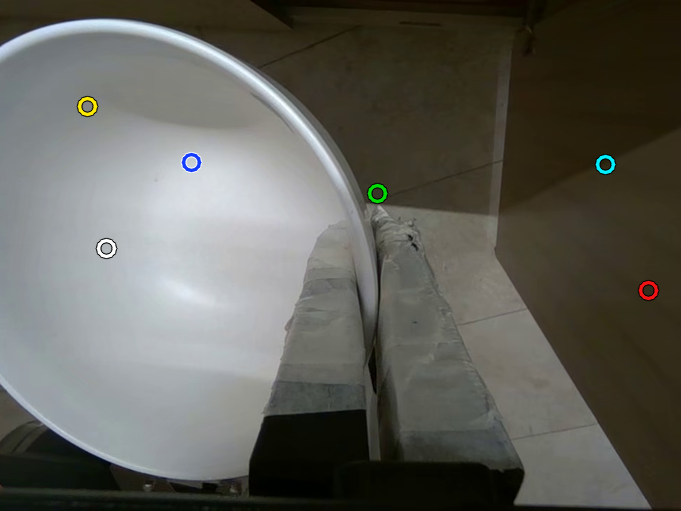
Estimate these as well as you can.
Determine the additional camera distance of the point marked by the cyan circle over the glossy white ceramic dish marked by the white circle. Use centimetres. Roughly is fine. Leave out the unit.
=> 31
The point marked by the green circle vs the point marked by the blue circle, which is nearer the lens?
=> point marked by the blue circle
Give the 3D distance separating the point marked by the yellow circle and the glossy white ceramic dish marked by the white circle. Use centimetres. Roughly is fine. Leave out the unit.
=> 5
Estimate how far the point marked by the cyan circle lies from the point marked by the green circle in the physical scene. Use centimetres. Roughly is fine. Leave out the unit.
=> 56
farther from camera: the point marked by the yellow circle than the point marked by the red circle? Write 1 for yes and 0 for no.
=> 0
